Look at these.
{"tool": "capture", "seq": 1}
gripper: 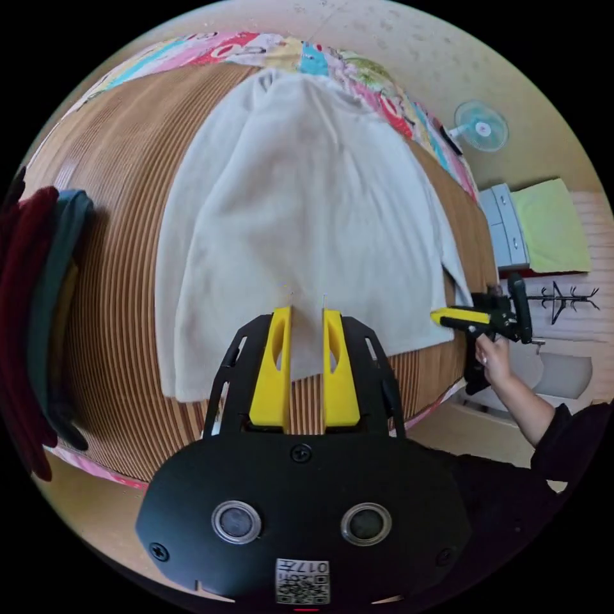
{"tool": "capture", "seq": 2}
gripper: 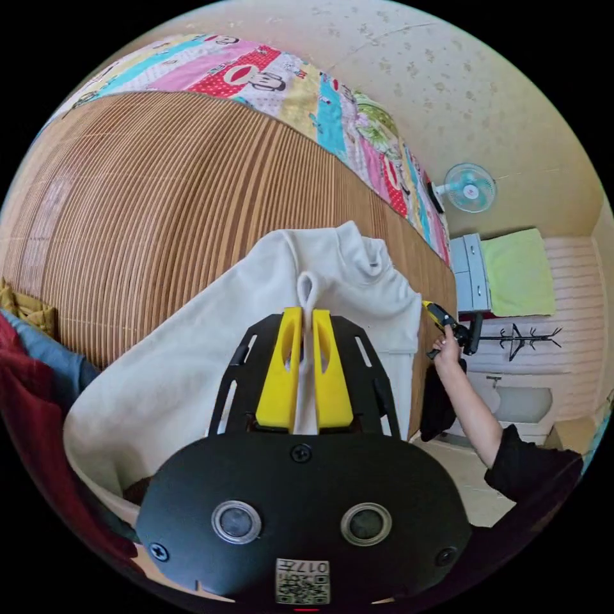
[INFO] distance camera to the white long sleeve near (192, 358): 16.0 cm
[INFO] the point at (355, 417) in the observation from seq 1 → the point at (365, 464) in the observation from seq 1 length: 2.1 cm
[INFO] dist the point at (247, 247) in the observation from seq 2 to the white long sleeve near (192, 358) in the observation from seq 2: 14.9 cm
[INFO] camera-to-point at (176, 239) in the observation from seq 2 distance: 16.1 cm
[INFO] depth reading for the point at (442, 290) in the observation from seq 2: 78.3 cm
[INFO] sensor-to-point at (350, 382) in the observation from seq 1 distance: 7.6 cm
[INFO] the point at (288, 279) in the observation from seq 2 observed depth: 21.7 cm
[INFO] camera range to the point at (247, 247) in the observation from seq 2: 21.7 cm
